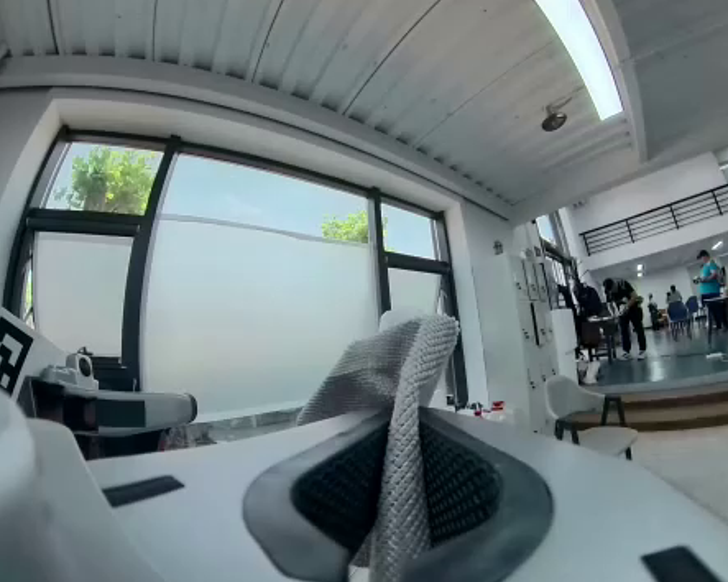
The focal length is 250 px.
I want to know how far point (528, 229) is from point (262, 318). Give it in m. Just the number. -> 4.02
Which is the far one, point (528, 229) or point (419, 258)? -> point (528, 229)
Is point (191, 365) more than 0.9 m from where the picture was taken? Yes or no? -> Yes.
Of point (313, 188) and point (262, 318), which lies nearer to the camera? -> point (262, 318)
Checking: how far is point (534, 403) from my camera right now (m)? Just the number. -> 1.76
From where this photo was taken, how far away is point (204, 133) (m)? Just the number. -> 1.47
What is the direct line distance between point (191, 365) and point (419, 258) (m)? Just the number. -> 2.04
